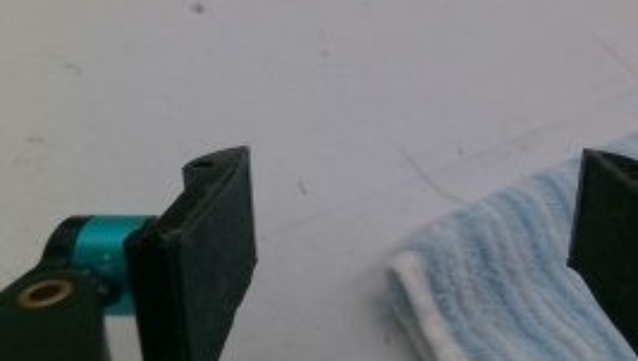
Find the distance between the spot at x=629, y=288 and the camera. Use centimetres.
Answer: I'd estimate 8.3 cm.
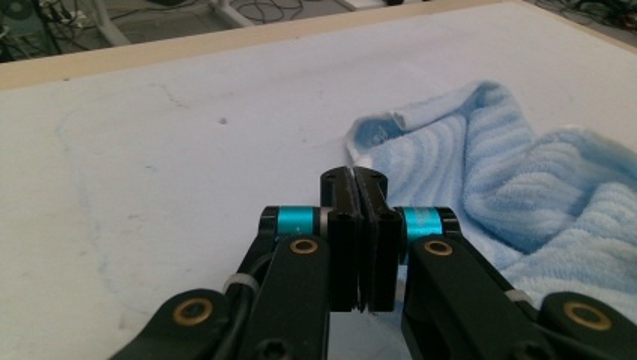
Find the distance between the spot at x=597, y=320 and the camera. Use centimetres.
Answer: I'd estimate 5.4 cm.
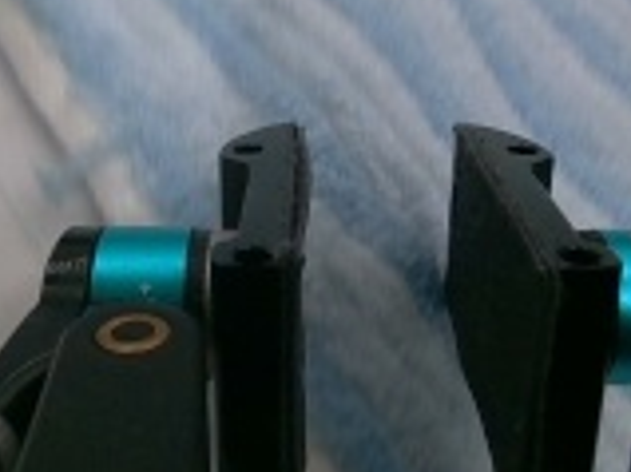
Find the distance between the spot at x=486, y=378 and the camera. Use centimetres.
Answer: I'd estimate 8.8 cm.
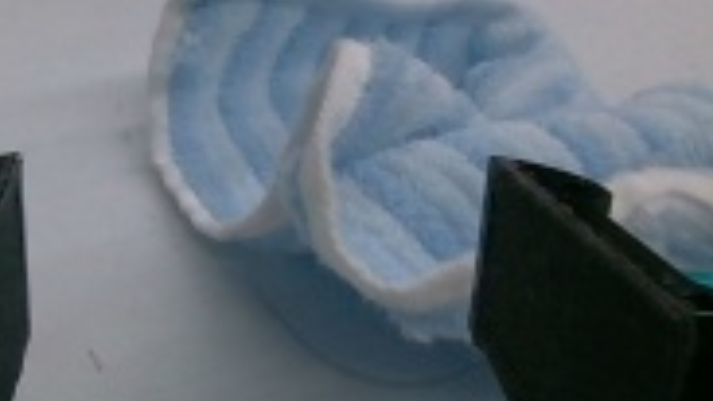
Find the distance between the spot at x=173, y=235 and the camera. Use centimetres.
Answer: I'd estimate 19.6 cm.
